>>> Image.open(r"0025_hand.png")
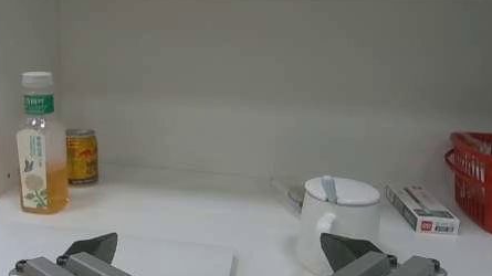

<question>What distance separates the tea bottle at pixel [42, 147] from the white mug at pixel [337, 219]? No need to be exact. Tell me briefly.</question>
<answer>About 0.40 metres apart.</answer>
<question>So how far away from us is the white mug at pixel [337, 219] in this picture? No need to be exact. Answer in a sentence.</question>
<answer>I'd say 0.47 metres.</answer>
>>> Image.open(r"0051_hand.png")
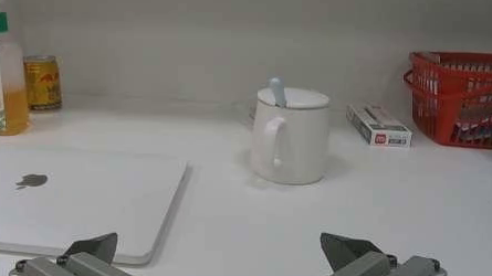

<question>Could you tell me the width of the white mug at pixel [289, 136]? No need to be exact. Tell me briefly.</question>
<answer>Close to 0.09 metres.</answer>
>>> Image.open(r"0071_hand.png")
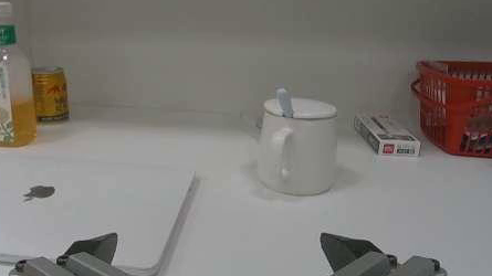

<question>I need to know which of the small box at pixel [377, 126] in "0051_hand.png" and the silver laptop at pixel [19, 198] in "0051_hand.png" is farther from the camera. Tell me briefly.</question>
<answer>Probably the small box.</answer>
